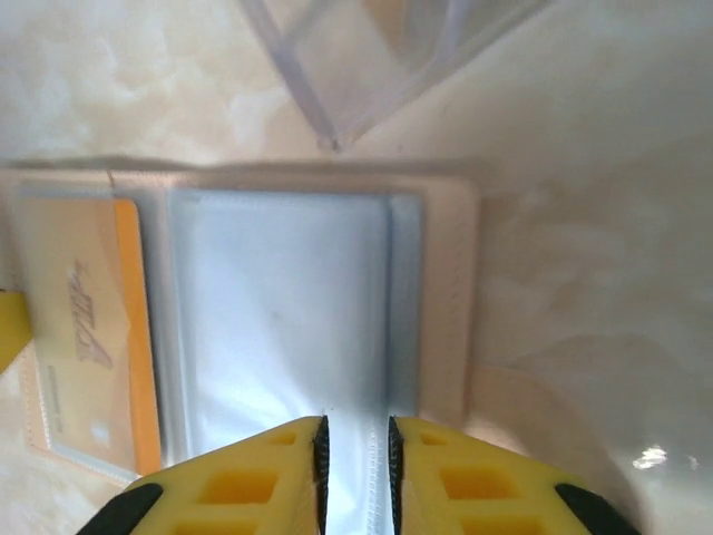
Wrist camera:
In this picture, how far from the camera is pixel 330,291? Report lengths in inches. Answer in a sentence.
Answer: From the lens, pixel 330,291 is about 4.3 inches away.
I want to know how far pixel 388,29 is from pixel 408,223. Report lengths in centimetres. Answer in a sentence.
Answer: The real-world distance between pixel 388,29 and pixel 408,223 is approximately 4.2 centimetres.
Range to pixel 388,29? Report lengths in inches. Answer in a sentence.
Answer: The distance from the camera to pixel 388,29 is 3.7 inches.
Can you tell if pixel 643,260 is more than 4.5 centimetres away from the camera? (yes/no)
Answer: yes
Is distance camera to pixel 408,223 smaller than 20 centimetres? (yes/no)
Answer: yes
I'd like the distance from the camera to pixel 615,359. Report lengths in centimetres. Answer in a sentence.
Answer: Along the camera's viewing axis, pixel 615,359 is 9.0 centimetres out.
